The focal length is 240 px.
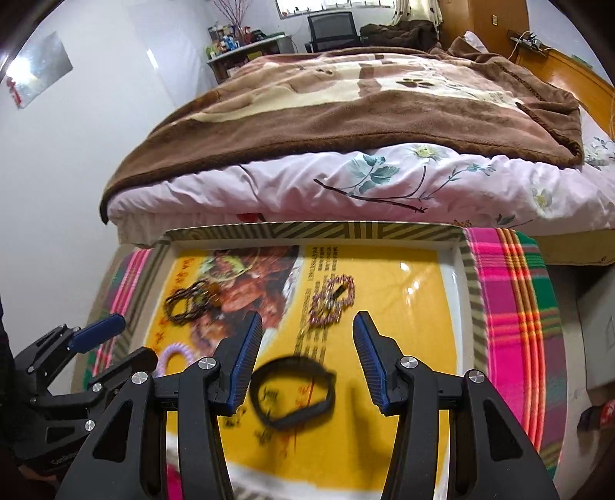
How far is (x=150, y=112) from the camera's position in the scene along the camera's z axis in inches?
45.23

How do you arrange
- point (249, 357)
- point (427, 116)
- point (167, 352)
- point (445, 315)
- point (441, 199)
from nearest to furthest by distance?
point (249, 357) < point (445, 315) < point (167, 352) < point (441, 199) < point (427, 116)

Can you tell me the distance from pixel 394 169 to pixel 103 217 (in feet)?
2.913

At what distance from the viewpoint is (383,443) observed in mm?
124

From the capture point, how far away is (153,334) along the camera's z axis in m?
0.218

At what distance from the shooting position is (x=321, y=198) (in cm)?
39.5

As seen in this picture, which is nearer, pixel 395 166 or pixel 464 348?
pixel 464 348

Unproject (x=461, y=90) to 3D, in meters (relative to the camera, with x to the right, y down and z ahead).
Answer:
(0.550, -0.591, 0.537)

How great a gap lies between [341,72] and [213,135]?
1.787 ft

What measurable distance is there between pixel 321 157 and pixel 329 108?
0.241 m

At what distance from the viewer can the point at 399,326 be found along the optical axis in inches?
6.75

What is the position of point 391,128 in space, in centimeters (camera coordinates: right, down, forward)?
(17.7, -26.5, 41.1)

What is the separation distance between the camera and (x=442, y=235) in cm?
18.2

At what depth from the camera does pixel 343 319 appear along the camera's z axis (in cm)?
18.5

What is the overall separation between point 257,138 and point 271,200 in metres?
0.186

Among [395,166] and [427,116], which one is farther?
[427,116]

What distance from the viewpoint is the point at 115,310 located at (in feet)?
0.841

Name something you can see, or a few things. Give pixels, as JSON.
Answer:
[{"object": "black band", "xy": [293, 390]}]
